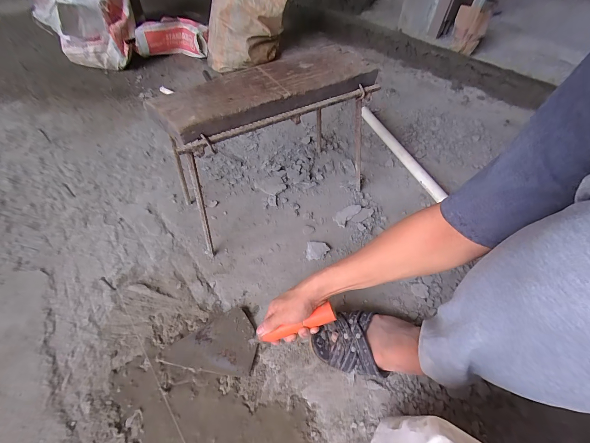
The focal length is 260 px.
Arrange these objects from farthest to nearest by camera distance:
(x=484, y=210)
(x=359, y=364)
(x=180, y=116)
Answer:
(x=359, y=364) → (x=180, y=116) → (x=484, y=210)

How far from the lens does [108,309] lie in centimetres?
52.7

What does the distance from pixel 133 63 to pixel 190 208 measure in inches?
33.74

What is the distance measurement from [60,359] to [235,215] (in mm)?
421

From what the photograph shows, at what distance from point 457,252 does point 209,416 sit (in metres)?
0.451

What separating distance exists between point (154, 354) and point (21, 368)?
0.724ft

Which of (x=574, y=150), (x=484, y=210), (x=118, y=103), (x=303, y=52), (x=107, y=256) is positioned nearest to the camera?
(x=574, y=150)

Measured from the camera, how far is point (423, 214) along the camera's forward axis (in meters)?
0.350

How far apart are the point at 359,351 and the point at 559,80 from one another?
1669 millimetres

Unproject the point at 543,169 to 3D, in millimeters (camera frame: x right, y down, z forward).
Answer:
(203, -42, 217)

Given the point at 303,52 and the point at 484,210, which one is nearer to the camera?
the point at 484,210

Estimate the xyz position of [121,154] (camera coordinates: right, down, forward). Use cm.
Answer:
(-54.0, -20.9, 82.1)

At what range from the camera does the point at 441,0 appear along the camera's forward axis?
4.458ft

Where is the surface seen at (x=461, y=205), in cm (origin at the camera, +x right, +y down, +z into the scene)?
(19.0, -1.9, 30.2)

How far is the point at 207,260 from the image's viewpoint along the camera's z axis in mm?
592

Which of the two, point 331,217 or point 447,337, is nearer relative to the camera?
point 447,337

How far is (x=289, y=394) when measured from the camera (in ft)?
1.479

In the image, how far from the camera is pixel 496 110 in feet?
3.318

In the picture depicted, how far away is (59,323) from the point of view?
0.509m

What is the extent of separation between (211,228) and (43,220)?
16.52 inches

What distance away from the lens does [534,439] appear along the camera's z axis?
16.51 inches

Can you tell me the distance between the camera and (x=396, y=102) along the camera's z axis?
1.052m

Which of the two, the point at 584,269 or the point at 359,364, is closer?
the point at 584,269
